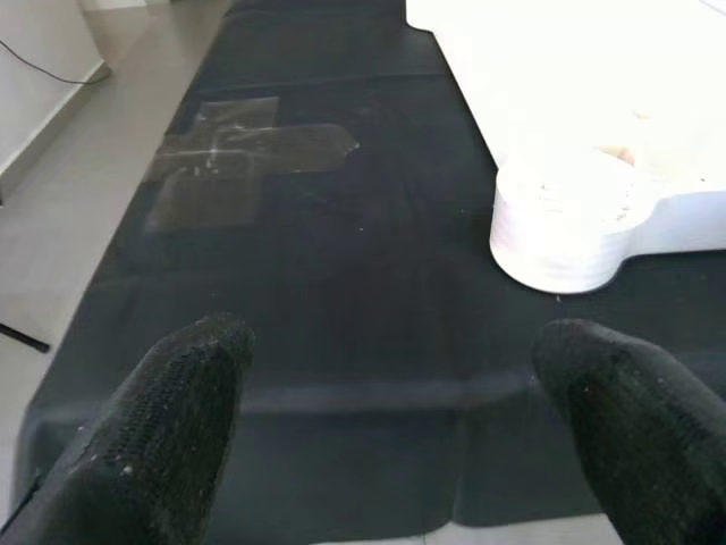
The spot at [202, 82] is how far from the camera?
43 cm.

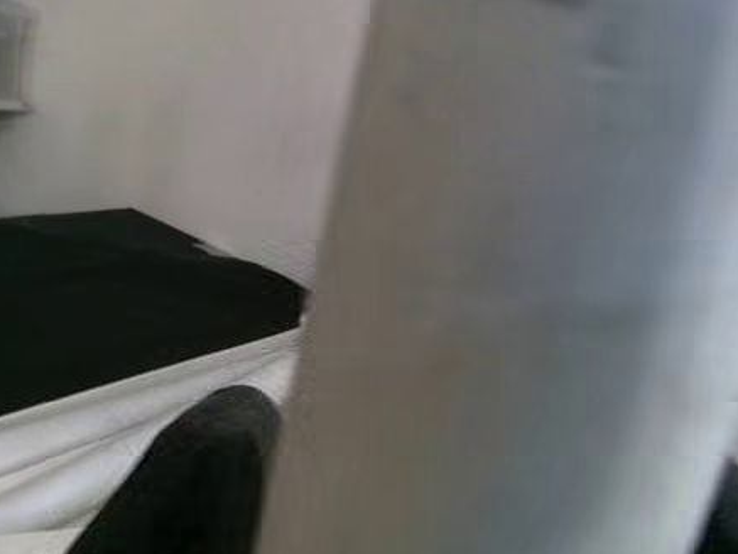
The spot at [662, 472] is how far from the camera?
6 cm.

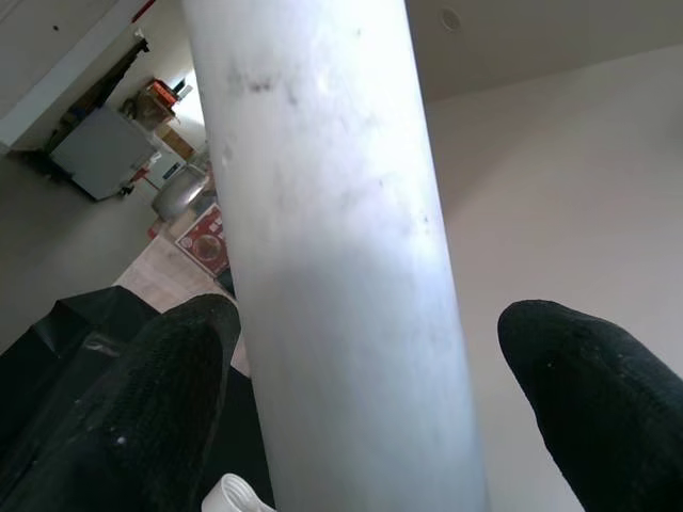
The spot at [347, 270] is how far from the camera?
8 cm.

